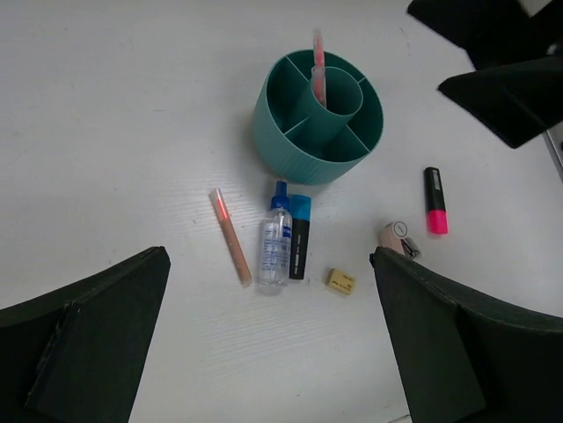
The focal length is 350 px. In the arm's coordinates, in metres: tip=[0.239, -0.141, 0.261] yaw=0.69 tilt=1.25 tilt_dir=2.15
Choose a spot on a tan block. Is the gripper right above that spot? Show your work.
Tan block: pixel (341, 281)
Spot straight below the gripper: (207, 304)
Gap right in the image ≈ 0.158 m
Gap up in the image ≈ 0.030 m
Image right, in the arm's axes = (cos(yaw), sin(yaw)) = (cos(0.69), sin(0.69)) = (0.771, 0.637)
Image up, in the arm's axes = (-sin(yaw), cos(yaw)) = (-0.637, 0.771)
Move = gap right × image right + gap up × image up = 0.158 × (0.771, 0.637) + 0.030 × (-0.637, 0.771) = (0.103, 0.124) m
Goal = tip + move = (0.239, -0.141) + (0.103, 0.124) = (0.342, -0.017) m
Distance to move = √(0.103² + 0.124²) = 0.161 m
Lined up (within 0.02 m)? 0.161 ≥ 0.02, so no
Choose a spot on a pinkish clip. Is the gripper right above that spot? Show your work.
Pinkish clip: pixel (398, 238)
Spot straight below the gripper: (207, 304)
Gap right in the image ≈ 0.237 m
Gap up in the image ≈ 0.088 m
Image right, in the arm's axes = (cos(yaw), sin(yaw)) = (cos(0.69), sin(0.69)) = (0.771, 0.637)
Image up, in the arm's axes = (-sin(yaw), cos(yaw)) = (-0.637, 0.771)
Move = gap right × image right + gap up × image up = 0.237 × (0.771, 0.637) + 0.088 × (-0.637, 0.771) = (0.127, 0.219) m
Goal = tip + move = (0.239, -0.141) + (0.127, 0.219) = (0.366, 0.078) m
Distance to move = √(0.127² + 0.219²) = 0.253 m
Lined up (within 0.02 m)? 0.253 ≥ 0.02, so no
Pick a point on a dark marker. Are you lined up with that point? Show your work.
Dark marker: pixel (300, 240)
Spot straight below the gripper: (207, 304)
Gap right in the image ≈ 0.102 m
Gap up in the image ≈ 0.077 m
Image right, in the arm's axes = (cos(yaw), sin(yaw)) = (cos(0.69), sin(0.69)) = (0.771, 0.637)
Image up, in the arm's axes = (-sin(yaw), cos(yaw)) = (-0.637, 0.771)
Move = gap right × image right + gap up × image up = 0.102 × (0.771, 0.637) + 0.077 × (-0.637, 0.771) = (0.030, 0.124) m
Goal = tip + move = (0.239, -0.141) + (0.030, 0.124) = (0.269, -0.017) m
Distance to move = √(0.030² + 0.124²) = 0.128 m
Lined up (within 0.02 m)? 0.128 ≥ 0.02, so no
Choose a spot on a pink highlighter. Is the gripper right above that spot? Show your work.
Pink highlighter: pixel (434, 203)
Spot straight below the gripper: (207, 304)
Gap right in the image ≈ 0.315 m
Gap up in the image ≈ 0.151 m
Image right, in the arm's axes = (cos(yaw), sin(yaw)) = (cos(0.69), sin(0.69)) = (0.771, 0.637)
Image up, in the arm's axes = (-sin(yaw), cos(yaw)) = (-0.637, 0.771)
Move = gap right × image right + gap up × image up = 0.315 × (0.771, 0.637) + 0.151 × (-0.637, 0.771) = (0.147, 0.317) m
Goal = tip + move = (0.239, -0.141) + (0.147, 0.317) = (0.386, 0.176) m
Distance to move = √(0.147² + 0.317²) = 0.349 m
Lined up (within 0.02 m)? 0.349 ≥ 0.02, so no
